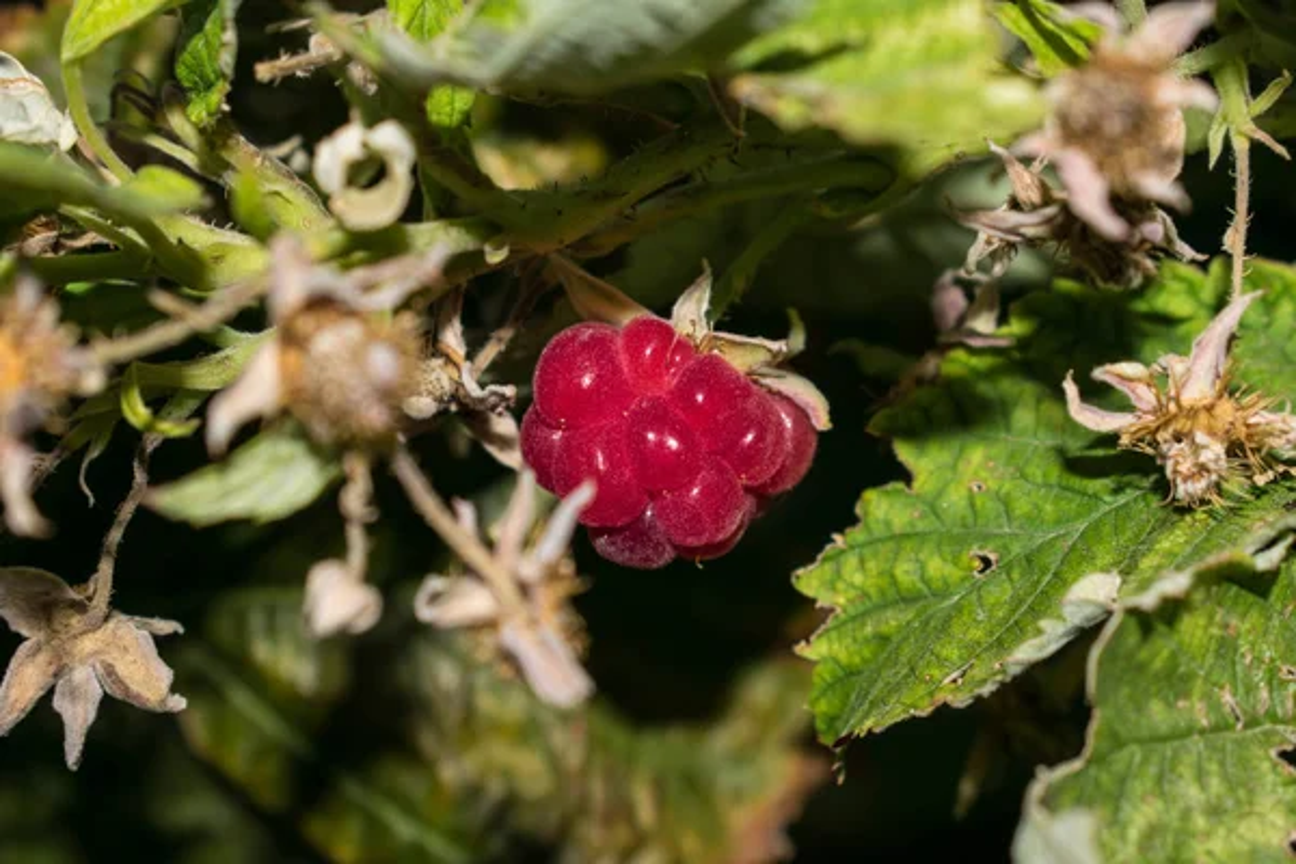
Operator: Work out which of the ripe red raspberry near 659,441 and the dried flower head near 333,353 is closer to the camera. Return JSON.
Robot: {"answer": "dried flower head"}
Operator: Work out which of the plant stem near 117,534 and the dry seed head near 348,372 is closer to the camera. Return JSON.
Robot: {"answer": "dry seed head"}
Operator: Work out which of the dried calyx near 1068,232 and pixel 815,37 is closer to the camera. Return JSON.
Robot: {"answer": "pixel 815,37"}
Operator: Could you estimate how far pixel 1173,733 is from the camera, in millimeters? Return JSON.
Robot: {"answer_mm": 150}
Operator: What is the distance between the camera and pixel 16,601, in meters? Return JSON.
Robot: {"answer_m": 0.146}
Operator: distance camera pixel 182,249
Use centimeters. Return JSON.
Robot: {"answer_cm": 13.8}
